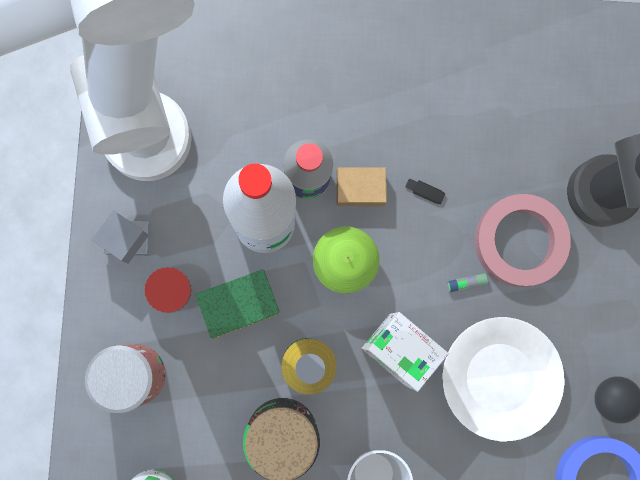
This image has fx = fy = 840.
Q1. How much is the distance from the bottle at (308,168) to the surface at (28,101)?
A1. About 119.8cm.

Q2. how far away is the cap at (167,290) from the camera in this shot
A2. About 103.2cm.

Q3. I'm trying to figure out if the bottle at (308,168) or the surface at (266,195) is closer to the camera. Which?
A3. The surface at (266,195).

